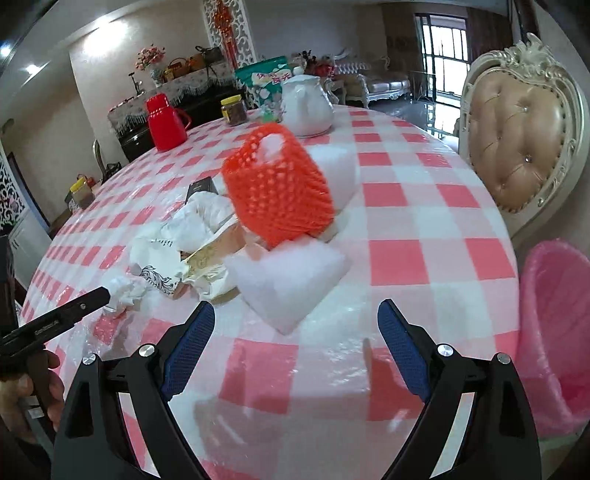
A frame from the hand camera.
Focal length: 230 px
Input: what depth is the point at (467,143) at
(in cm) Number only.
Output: 55.5
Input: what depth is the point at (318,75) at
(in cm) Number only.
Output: 292.9
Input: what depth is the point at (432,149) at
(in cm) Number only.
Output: 36.7
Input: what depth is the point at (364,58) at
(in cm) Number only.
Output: 356.5
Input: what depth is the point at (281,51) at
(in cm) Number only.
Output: 265.7
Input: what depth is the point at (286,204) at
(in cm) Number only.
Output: 17.1
